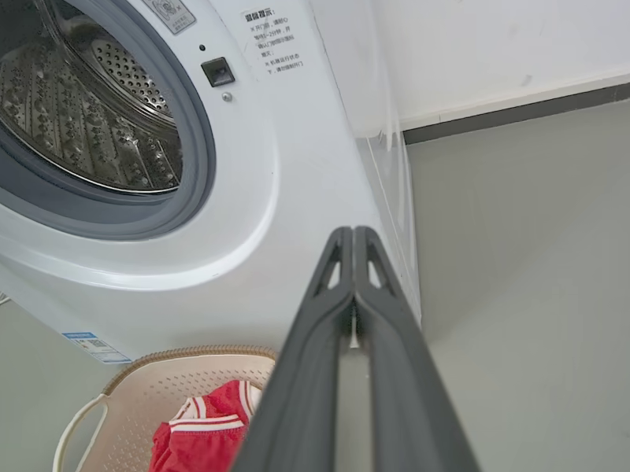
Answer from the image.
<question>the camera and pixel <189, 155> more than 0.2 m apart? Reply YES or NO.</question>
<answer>YES.</answer>
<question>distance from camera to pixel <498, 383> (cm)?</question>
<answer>It's about 52.8 cm away.</answer>
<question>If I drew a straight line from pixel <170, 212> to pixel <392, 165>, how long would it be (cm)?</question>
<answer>Just about 32.2 cm.</answer>
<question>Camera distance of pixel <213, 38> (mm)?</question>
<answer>Maybe 311 mm.</answer>
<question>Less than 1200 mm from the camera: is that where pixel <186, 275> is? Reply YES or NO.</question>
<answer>YES.</answer>
